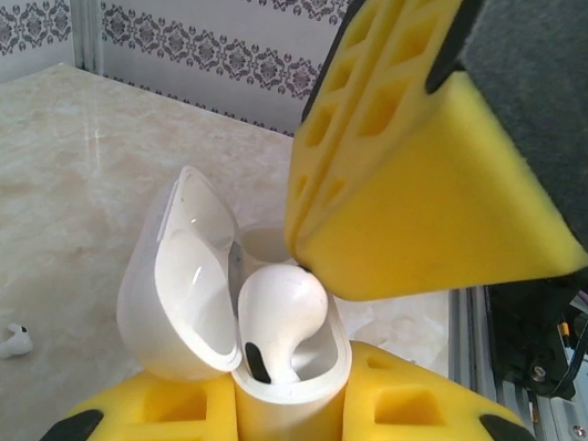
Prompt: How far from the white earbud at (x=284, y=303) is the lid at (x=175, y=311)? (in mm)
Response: 18

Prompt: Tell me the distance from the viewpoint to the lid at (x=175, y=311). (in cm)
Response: 6.2

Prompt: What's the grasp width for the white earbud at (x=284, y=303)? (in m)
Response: 0.014

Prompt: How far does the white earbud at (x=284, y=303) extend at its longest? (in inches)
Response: 0.8

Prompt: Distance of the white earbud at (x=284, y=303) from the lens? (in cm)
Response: 7.1

